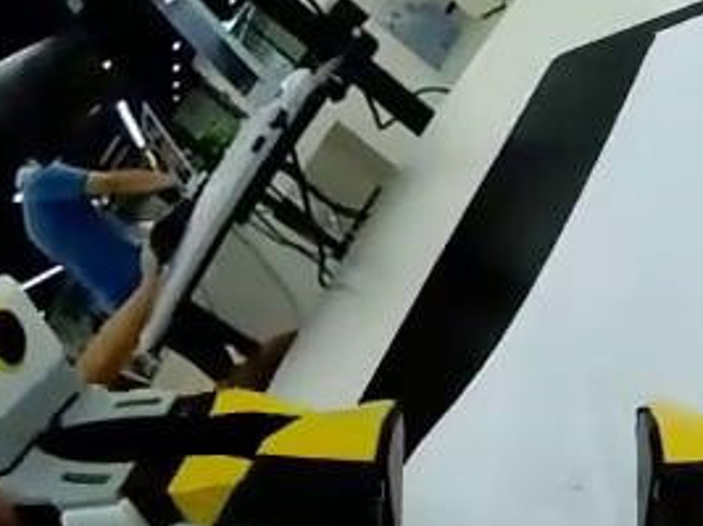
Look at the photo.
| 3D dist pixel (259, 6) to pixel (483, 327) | 0.44 m. |
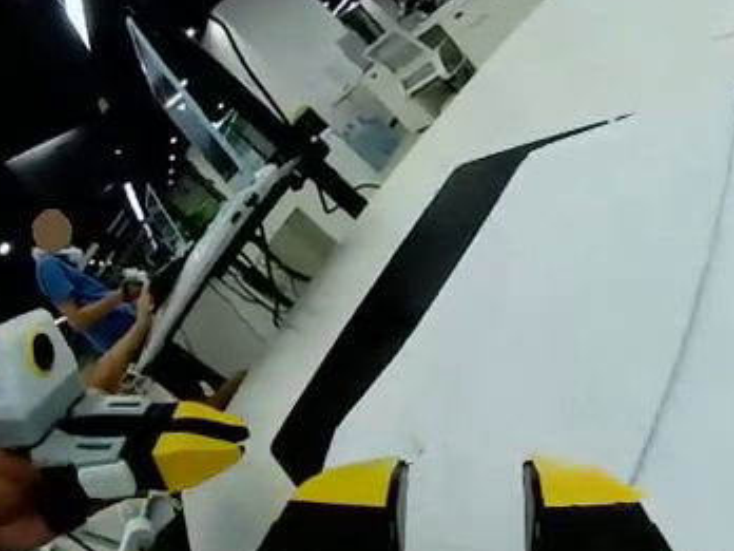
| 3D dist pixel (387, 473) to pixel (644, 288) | 0.13 m. |
